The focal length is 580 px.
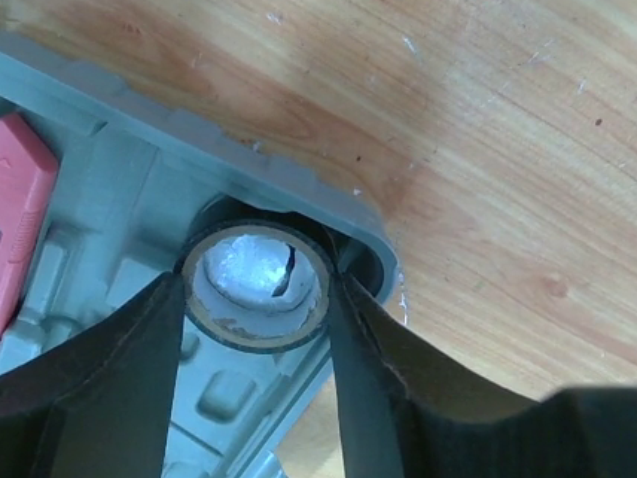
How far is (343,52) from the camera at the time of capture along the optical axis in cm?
13.6

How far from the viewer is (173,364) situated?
129mm

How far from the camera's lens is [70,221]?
0.16 metres

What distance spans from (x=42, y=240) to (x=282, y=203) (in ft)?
0.24

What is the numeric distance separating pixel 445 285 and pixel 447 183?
0.108 feet

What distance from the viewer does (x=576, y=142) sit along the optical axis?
0.15 m

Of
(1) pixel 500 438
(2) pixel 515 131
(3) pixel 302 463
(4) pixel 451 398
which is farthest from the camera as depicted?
(3) pixel 302 463

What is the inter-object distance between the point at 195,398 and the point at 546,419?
0.542ft

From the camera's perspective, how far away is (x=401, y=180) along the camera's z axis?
0.15m

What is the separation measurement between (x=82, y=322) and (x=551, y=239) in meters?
0.14

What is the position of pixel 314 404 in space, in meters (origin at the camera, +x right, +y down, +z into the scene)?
(-0.002, 0.057, 0.202)

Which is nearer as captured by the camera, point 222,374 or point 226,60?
point 226,60

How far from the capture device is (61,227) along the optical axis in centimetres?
15.8

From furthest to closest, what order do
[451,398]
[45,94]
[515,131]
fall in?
[515,131], [45,94], [451,398]

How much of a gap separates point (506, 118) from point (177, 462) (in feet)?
0.52

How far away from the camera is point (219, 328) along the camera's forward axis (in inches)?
6.22

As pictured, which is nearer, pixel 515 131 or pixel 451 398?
pixel 451 398

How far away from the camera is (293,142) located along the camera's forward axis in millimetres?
149

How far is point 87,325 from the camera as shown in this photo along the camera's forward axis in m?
0.17

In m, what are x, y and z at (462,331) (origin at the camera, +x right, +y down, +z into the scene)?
(0.043, 0.028, 0.180)

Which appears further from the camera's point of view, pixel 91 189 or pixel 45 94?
pixel 91 189

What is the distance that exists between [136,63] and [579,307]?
0.461 ft

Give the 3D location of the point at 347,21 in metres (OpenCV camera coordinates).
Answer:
(0.007, -0.050, 0.132)
